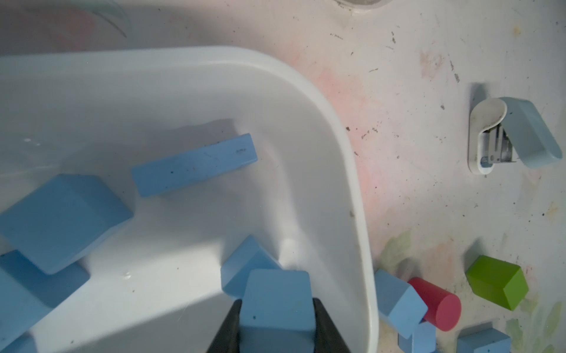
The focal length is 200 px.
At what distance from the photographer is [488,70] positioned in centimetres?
19.9

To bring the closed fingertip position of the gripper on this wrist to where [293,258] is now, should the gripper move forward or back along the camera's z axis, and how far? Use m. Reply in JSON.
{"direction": "forward", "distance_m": 0.050}

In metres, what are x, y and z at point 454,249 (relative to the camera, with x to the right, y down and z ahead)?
(0.182, 0.058, 0.202)

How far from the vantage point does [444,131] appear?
187mm

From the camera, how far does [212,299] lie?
0.130 meters

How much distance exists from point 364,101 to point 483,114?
4.96 inches

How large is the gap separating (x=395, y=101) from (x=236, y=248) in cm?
17.0

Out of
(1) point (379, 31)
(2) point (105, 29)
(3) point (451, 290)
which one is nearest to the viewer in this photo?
(2) point (105, 29)

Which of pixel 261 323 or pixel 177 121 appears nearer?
pixel 261 323

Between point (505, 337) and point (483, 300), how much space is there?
0.046 metres

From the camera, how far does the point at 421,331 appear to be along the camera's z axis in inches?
6.89

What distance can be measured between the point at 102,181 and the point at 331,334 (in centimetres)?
13.0

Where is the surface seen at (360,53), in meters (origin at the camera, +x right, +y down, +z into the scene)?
(0.065, -0.099, 0.154)

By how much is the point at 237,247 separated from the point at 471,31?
0.924 feet

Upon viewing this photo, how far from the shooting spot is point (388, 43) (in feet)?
0.530

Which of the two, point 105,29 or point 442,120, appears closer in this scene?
point 105,29

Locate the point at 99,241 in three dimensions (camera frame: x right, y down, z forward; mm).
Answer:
(-84, 23, 94)

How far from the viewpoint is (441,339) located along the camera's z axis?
207 millimetres

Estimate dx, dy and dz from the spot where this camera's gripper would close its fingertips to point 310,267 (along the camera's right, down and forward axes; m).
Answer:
(0.026, 0.005, 0.055)

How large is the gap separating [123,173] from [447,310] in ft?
0.827

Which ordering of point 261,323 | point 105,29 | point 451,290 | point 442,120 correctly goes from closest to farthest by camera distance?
point 261,323
point 105,29
point 442,120
point 451,290

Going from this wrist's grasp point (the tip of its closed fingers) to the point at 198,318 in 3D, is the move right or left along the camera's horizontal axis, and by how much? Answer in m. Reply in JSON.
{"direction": "left", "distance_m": 0.051}

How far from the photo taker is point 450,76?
0.185 m

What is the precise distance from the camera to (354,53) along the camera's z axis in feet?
0.502

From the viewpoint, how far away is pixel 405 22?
0.165 meters

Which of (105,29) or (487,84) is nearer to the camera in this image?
(105,29)

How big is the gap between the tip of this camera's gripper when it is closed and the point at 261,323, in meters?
0.023
